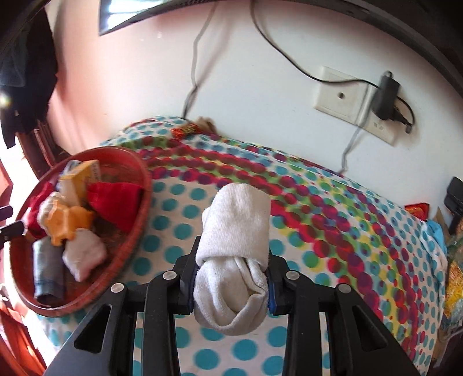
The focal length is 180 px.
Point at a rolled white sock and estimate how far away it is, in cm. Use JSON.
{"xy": [234, 240], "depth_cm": 8.5}
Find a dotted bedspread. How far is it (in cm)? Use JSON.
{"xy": [333, 231], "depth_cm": 22.8}
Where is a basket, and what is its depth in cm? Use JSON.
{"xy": [136, 231], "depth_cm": 16.8}
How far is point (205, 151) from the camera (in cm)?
34.6
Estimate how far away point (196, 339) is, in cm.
13.0
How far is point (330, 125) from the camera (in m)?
0.271
